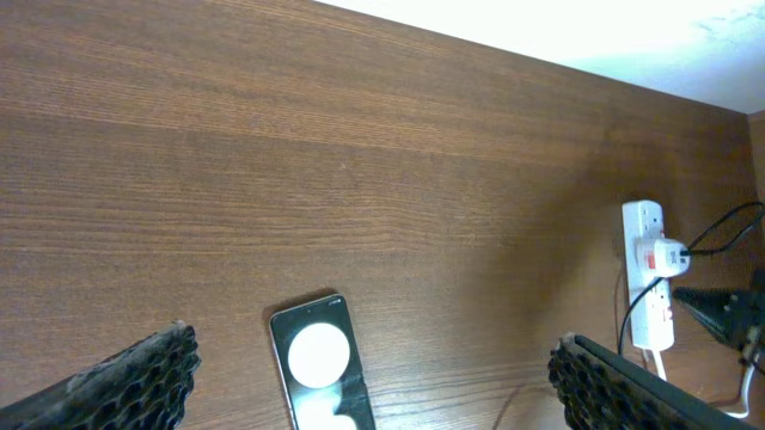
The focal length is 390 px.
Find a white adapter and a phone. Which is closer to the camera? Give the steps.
White adapter: at (654, 258), depth ≈ 50.8 cm
Phone: at (312, 332), depth ≈ 34.9 cm
Depths: 34.9 < 50.8
Closer: phone
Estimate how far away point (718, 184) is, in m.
0.688
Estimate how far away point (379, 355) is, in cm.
37.8
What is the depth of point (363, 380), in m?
0.368
